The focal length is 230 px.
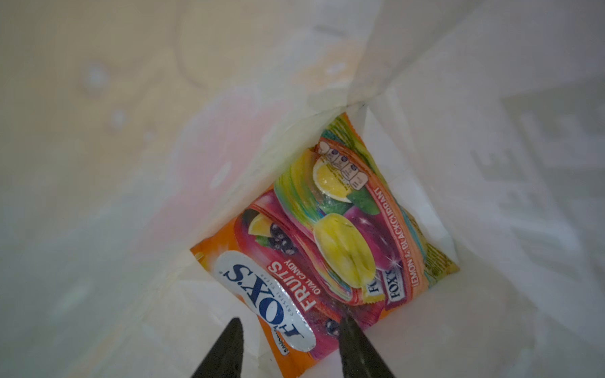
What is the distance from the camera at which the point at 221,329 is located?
19.2 centimetres

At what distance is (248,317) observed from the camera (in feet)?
0.660

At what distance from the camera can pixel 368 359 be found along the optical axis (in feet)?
0.215

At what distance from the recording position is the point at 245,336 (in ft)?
0.647
